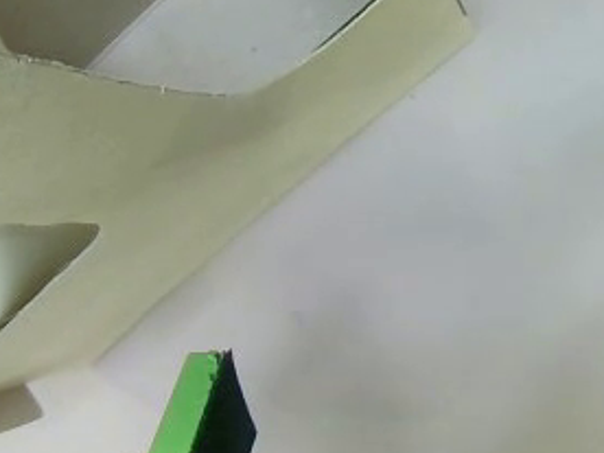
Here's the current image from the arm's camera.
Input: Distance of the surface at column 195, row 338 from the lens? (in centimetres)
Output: 27.0 cm
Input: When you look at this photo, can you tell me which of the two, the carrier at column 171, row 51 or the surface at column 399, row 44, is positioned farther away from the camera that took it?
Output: the carrier at column 171, row 51
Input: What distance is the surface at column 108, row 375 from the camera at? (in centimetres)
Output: 28.3 cm
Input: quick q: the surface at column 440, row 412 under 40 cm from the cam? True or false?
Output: true
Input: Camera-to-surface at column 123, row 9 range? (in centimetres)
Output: 26.3 cm
